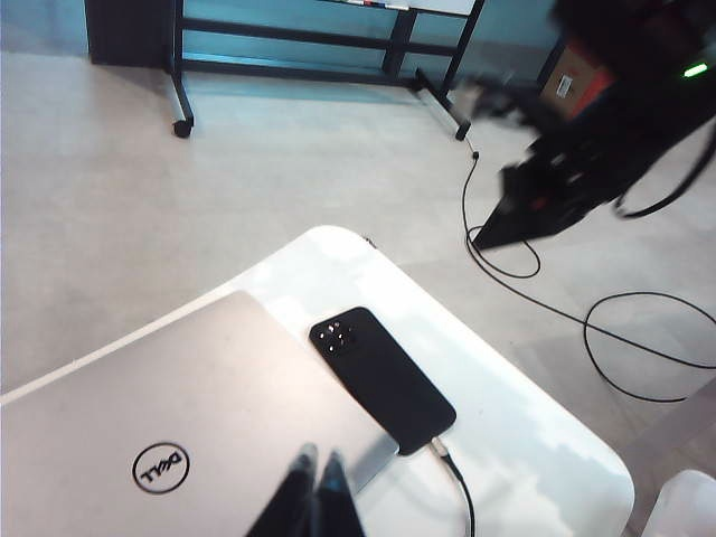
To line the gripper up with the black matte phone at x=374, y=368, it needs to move 0.013 metres right.
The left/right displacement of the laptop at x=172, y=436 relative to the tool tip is 0.147 metres left.
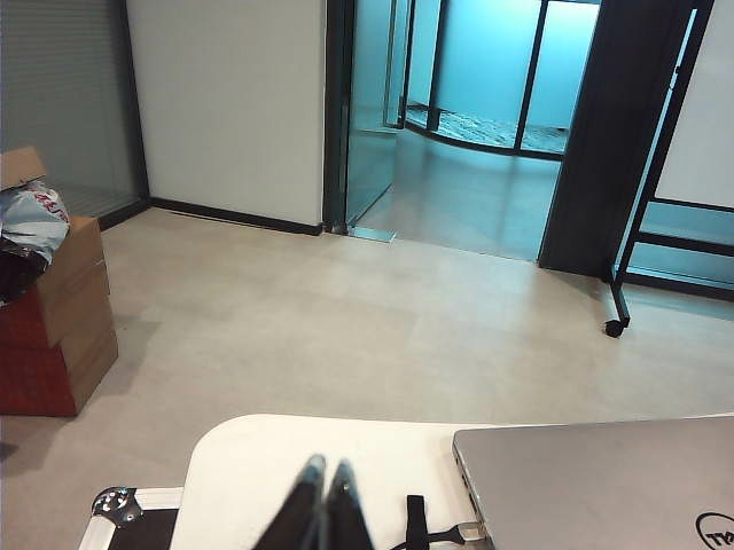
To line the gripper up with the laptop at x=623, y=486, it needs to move 0.189 metres right.
